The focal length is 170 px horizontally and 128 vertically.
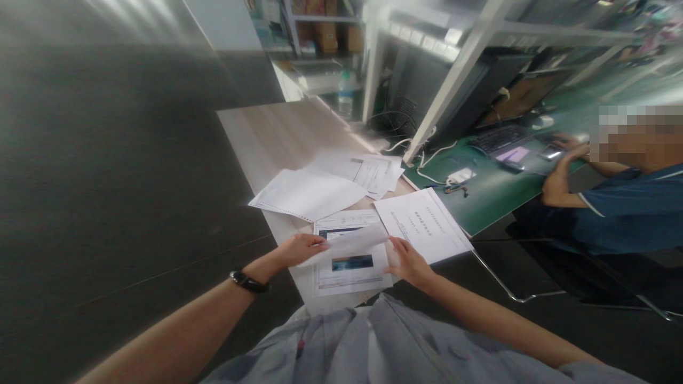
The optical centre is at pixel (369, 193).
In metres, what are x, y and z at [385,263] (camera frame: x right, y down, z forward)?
(0.046, 0.273, 0.495)

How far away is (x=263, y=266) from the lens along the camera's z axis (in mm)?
265

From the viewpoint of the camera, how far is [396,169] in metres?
0.682

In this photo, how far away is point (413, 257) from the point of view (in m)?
0.383

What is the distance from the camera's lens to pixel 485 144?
2.689 feet

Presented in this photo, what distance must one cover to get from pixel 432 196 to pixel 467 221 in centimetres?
15.8

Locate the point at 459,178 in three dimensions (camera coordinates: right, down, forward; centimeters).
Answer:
(35.6, -7.7, 67.1)

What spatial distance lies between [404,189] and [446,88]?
1.320 feet

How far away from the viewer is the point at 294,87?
1.031m

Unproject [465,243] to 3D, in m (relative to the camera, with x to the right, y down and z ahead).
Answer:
(0.307, 0.215, 0.544)

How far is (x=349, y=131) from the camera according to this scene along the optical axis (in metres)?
0.750

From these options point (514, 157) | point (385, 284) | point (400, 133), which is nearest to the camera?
point (385, 284)

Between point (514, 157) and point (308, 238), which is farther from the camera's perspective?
point (514, 157)

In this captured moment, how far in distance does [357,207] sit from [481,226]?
442 mm

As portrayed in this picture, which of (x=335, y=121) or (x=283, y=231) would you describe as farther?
(x=335, y=121)

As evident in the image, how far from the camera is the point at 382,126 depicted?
784 millimetres

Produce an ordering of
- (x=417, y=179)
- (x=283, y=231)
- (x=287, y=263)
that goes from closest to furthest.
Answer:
1. (x=287, y=263)
2. (x=283, y=231)
3. (x=417, y=179)

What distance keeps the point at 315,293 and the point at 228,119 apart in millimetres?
1003

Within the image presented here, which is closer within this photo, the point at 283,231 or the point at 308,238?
the point at 308,238

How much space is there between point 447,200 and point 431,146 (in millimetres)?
300

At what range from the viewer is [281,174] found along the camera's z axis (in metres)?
0.629

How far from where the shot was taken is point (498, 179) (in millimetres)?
722

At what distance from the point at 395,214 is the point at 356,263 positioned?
234 millimetres
